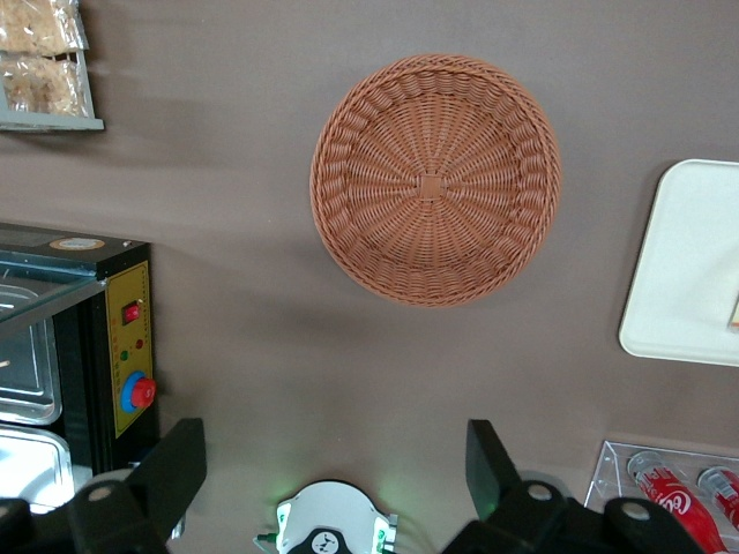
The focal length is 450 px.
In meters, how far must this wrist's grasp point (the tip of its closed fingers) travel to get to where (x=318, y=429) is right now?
0.574

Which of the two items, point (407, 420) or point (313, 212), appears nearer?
point (313, 212)

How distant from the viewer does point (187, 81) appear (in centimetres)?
56.6

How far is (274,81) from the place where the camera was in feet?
1.831

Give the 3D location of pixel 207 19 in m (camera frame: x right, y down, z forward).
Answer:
(-0.202, -0.323, 0.543)

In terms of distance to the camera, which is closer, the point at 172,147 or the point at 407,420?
the point at 172,147

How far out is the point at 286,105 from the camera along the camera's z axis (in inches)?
22.25

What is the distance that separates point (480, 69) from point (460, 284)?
9.87 inches

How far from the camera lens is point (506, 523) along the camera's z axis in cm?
9.2

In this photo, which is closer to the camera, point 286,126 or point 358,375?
point 286,126

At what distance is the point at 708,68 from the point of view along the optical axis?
0.516 m

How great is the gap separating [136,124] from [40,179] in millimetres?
167

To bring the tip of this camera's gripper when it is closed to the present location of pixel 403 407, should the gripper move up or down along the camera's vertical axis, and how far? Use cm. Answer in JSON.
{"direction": "down", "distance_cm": 13.7}

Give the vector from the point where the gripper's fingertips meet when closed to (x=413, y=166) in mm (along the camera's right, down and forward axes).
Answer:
(64, -198, 397)

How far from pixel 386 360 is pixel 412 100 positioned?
0.355 m

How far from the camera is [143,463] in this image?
0.119 metres

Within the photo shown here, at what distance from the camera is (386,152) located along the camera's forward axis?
0.559 meters

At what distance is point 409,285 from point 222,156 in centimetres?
30.0

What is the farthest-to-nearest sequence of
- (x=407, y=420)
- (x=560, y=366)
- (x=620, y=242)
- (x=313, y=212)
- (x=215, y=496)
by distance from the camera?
1. (x=215, y=496)
2. (x=407, y=420)
3. (x=560, y=366)
4. (x=620, y=242)
5. (x=313, y=212)

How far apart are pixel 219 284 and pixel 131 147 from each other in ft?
0.712

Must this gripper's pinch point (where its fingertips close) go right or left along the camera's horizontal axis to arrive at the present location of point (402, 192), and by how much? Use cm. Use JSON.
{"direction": "right", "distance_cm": 5.0}

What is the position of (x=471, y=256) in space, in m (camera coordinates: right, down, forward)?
(0.130, -0.034, 0.587)

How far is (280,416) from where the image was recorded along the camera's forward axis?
702 mm

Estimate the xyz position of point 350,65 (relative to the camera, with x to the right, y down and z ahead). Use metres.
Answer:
(-0.027, -0.267, 0.545)

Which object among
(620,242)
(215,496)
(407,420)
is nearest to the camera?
(620,242)

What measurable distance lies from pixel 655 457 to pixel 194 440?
732 mm

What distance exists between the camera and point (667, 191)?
1.825 ft
